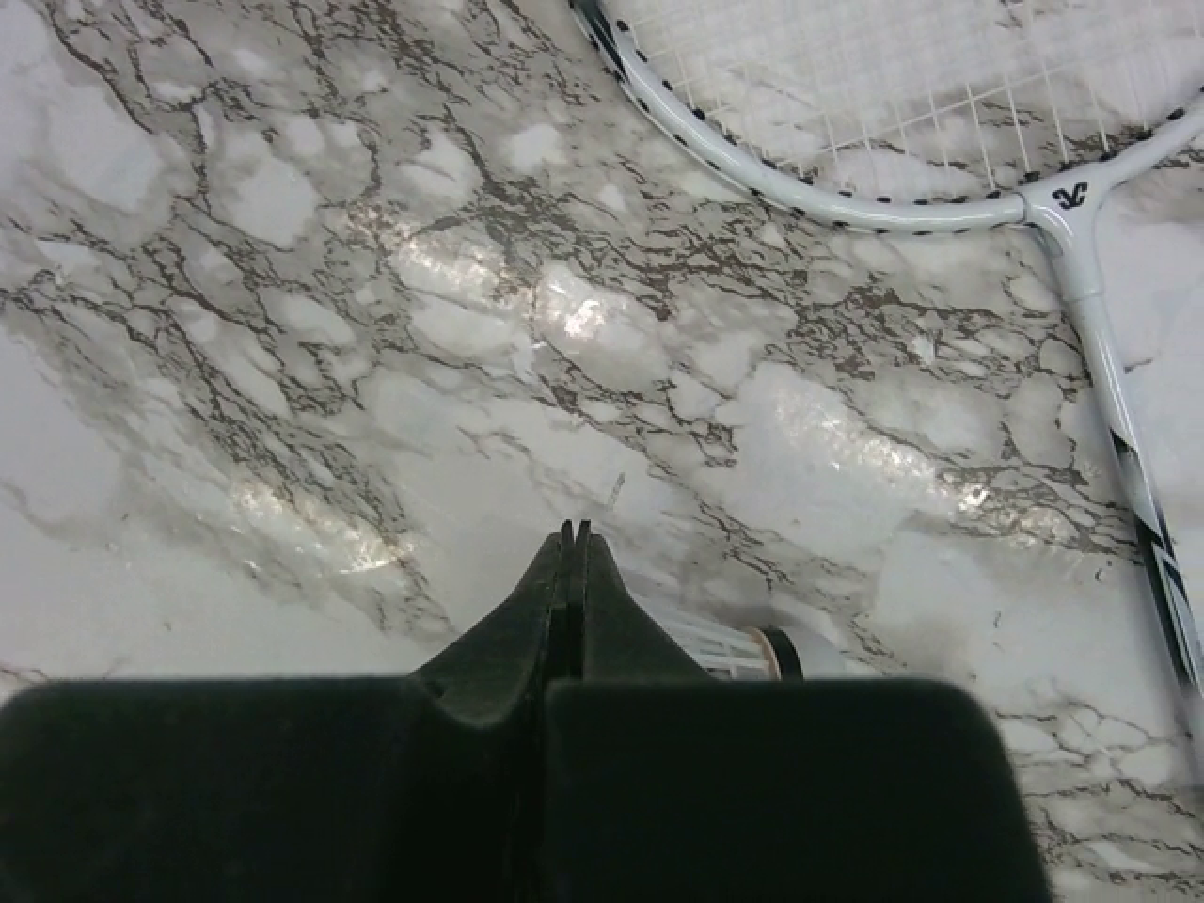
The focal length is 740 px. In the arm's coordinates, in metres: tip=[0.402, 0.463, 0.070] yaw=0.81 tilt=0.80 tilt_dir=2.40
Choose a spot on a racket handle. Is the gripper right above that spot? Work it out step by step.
Racket handle: at (1088, 311)
Going straight down, the gripper lands at: (586, 516)
Error right in the picture ≈ 0.126 m
Error up in the picture ≈ 0.052 m
Picture right, in the arm's axes = (cos(yaw), sin(yaw)) = (cos(0.81), sin(0.81)) = (0.689, 0.724)
Picture up, in the arm's axes = (-sin(yaw), cos(yaw)) = (-0.724, 0.689)
Move = error right × picture right + error up × picture up = 0.126 × (0.689, 0.724) + 0.052 × (-0.724, 0.689) = (0.049, 0.127) m
Goal = tip + move = (0.402, 0.463) + (0.049, 0.127) = (0.451, 0.590) m
Distance to move = √(0.049² + 0.127²) = 0.136 m
Lined up (within 0.02 m)? 0.136 ≥ 0.02, so no
